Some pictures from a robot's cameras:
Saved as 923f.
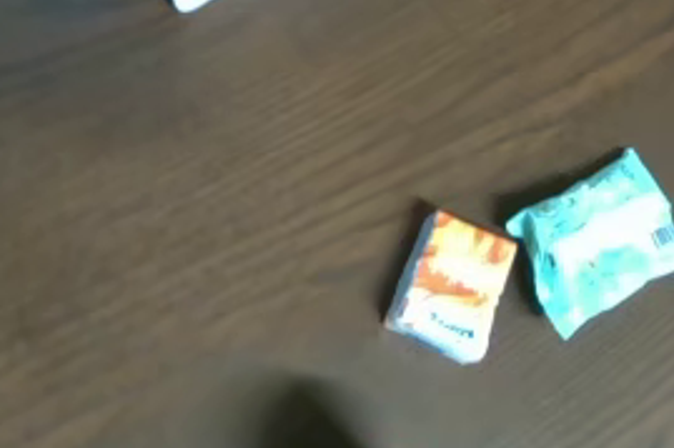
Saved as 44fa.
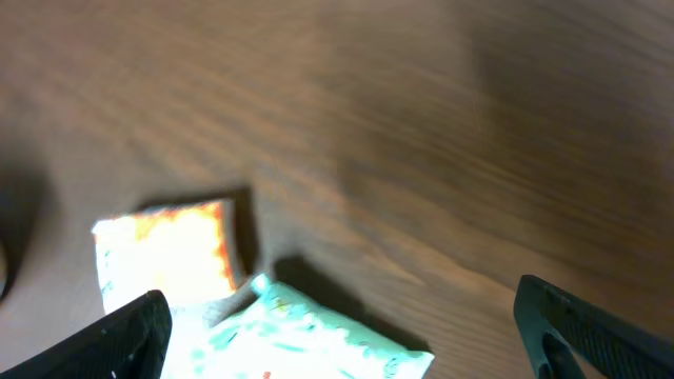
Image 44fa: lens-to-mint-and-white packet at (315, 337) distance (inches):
7.3
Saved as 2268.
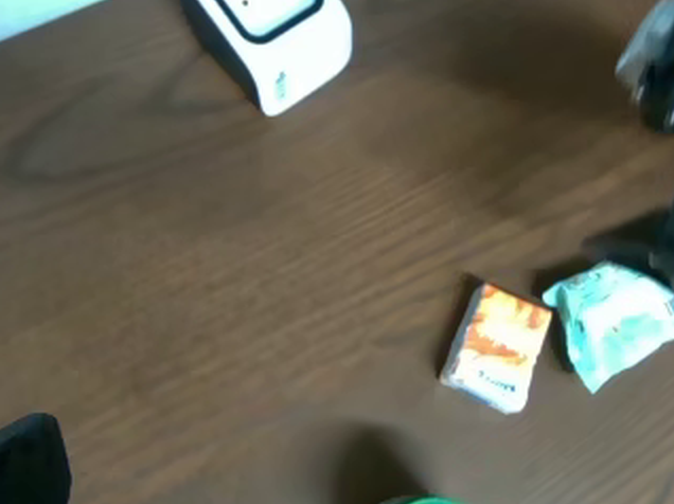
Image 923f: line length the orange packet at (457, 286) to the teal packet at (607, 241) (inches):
4.1
